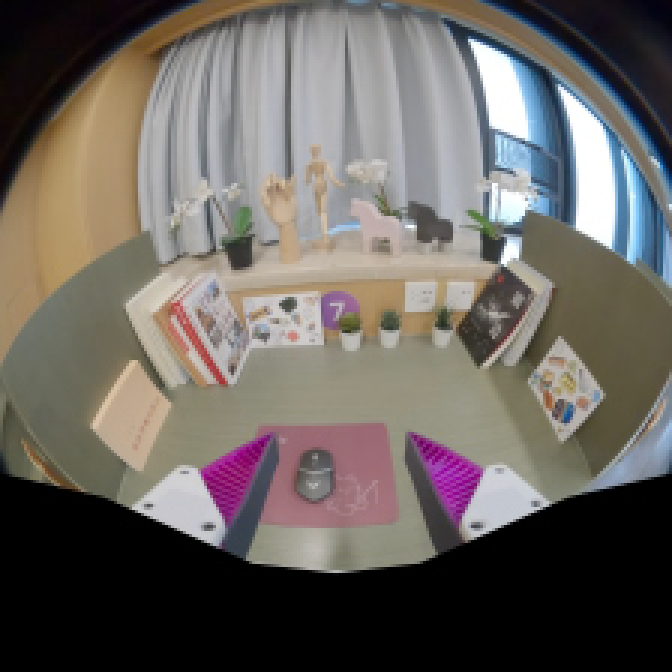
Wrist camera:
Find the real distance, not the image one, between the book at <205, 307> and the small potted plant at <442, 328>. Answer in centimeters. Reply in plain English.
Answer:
~61.8 cm
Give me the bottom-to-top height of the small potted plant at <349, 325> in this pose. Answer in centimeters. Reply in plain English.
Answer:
I'd say 9.3 cm.
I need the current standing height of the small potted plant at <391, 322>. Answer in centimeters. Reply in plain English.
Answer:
It stands 9.0 cm high.
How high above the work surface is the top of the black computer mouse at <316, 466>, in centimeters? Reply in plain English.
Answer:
Its top is 3.7 cm up.
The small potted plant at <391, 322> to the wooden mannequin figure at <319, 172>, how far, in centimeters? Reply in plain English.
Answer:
It's about 47.9 cm.
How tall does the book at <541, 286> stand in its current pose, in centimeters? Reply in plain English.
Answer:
Its top is 23.8 cm up.
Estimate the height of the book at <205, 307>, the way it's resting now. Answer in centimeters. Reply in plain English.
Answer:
It's 23.1 cm tall.
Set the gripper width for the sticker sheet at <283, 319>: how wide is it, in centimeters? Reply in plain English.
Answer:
Approximately 14.5 cm.
